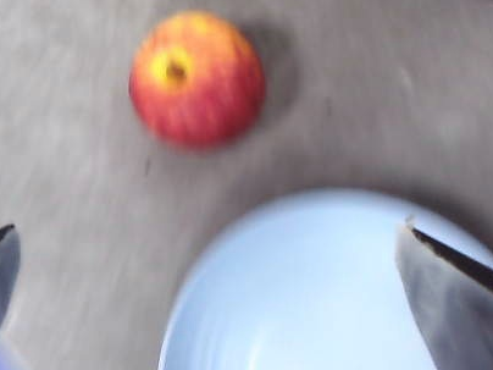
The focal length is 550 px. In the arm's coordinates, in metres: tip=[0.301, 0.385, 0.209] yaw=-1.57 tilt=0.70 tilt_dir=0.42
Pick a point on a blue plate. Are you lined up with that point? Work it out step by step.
Blue plate: pixel (328, 308)
Spot straight below the gripper: (322, 264)
Gap right in the picture ≈ 0.003 m
Gap up in the picture ≈ -0.023 m
Picture right, in the arm's axes = (cos(yaw), sin(yaw)) = (cos(-1.57), sin(-1.57)) = (0.001, -1.000)
Picture up, in the arm's axes = (-sin(yaw), cos(yaw)) = (1.000, 0.001)
Move = gap right × picture right + gap up × picture up = 0.003 × (0.001, -1.000) + (-0.023) × (1.000, 0.001) = (-0.023, -0.003) m
Goal = tip + move = (0.301, 0.385) + (-0.023, -0.003) = (0.278, 0.382) m
Distance to move = √((-0.023)² + (-0.003)²) = 0.023 m
Lined up (within 0.02 m)? 0.023 ≥ 0.02, so no
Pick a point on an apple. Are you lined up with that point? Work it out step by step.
Apple: pixel (197, 79)
Spot straight below the gripper: (322, 264)
Gap right in the picture ≈ -0.052 m
Gap up in the picture ≈ 0.091 m
Picture right, in the arm's axes = (cos(yaw), sin(yaw)) = (cos(-1.57), sin(-1.57)) = (0.001, -1.000)
Picture up, in the arm's axes = (-sin(yaw), cos(yaw)) = (1.000, 0.001)
Move = gap right × picture right + gap up × picture up = -0.052 × (0.001, -1.000) + 0.091 × (1.000, 0.001) = (0.091, 0.052) m
Goal = tip + move = (0.301, 0.385) + (0.091, 0.052) = (0.392, 0.437) m
Distance to move = √(0.091² + 0.052²) = 0.105 m
Lined up (within 0.02 m)? 0.105 ≥ 0.02, so no
